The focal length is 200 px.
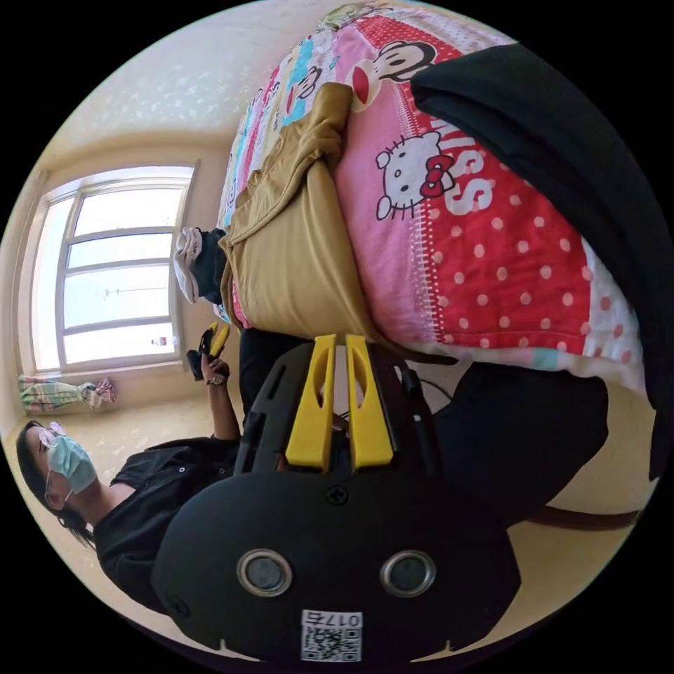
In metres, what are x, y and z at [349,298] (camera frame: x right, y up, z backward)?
(0.012, 0.037, -0.162)

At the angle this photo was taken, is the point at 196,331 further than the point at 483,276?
Yes

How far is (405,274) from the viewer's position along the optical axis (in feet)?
0.411

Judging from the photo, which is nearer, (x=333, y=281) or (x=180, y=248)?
(x=333, y=281)

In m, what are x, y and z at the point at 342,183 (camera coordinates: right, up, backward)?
(0.007, 0.156, -0.156)

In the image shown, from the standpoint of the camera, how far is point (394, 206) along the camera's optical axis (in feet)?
0.386

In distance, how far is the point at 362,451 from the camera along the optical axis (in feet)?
0.198

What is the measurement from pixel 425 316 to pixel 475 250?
0.056 m

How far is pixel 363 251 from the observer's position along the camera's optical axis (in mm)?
149

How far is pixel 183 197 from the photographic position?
1.038 meters

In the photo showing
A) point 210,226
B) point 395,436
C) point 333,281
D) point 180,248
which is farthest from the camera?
point 210,226

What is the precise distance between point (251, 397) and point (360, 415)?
45.6 centimetres

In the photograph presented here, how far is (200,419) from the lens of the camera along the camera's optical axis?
101.7 centimetres

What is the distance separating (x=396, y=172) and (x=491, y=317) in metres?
0.124

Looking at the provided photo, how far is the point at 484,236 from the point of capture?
0.080 meters

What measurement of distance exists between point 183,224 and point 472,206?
5.786 ft

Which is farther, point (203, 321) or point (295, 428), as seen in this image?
point (203, 321)

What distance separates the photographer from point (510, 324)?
3.37 inches

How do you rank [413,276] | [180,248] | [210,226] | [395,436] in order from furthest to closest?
[210,226] → [180,248] → [413,276] → [395,436]

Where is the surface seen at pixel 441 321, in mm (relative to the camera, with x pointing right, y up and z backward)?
(72, 14, -120)

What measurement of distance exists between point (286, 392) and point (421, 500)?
0.064 meters

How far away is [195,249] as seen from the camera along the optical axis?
1.799 feet

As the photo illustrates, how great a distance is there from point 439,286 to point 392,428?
92 mm
